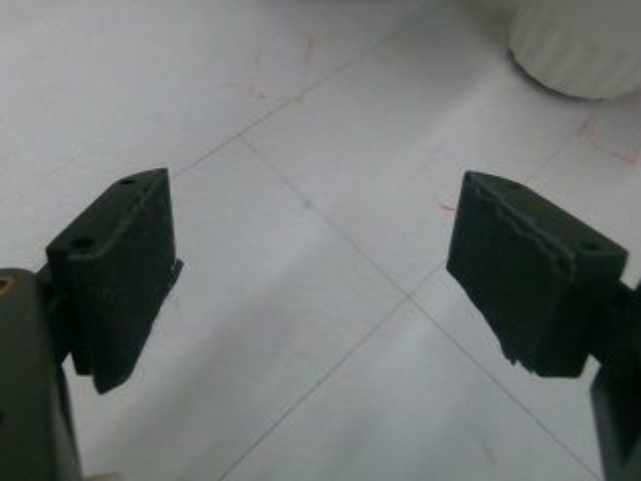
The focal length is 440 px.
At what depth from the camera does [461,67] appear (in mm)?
209

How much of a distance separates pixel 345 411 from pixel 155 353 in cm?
6.2

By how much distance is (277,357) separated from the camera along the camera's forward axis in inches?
5.46

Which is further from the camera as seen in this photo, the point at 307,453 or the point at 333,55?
the point at 333,55

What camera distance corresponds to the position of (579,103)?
0.207m

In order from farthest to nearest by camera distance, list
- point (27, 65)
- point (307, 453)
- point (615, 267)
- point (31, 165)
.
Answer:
1. point (27, 65)
2. point (31, 165)
3. point (307, 453)
4. point (615, 267)

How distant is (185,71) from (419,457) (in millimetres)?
177

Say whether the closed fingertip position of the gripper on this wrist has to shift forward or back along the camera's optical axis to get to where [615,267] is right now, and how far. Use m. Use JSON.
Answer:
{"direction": "back", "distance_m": 0.031}

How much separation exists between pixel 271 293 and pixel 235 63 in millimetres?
112

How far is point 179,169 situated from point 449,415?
129 mm

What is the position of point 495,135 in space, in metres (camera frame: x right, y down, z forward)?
(0.075, -0.045, 0.193)

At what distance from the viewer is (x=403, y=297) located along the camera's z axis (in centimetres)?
15.3

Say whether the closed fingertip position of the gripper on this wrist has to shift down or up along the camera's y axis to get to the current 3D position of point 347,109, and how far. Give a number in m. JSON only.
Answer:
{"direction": "up", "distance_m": 0.052}

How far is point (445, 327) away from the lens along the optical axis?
150 millimetres

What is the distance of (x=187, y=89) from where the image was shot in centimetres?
18.6

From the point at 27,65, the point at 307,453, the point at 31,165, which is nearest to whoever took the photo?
the point at 307,453

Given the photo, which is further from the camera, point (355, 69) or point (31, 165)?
point (355, 69)

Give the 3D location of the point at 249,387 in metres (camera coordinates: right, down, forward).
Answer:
(-0.022, 0.046, 0.133)

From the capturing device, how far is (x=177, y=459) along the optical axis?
122 mm

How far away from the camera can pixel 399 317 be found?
15.0cm

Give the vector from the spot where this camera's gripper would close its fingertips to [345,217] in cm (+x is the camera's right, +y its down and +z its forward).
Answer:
(1.3, -0.4, 5.8)

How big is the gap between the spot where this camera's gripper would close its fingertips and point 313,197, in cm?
6.1

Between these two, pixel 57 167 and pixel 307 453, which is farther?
pixel 57 167

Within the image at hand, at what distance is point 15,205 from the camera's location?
0.151 m

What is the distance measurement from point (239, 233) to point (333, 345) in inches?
2.05

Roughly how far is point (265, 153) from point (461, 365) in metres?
0.106

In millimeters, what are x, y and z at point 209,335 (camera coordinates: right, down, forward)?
(-36, 31, 139)
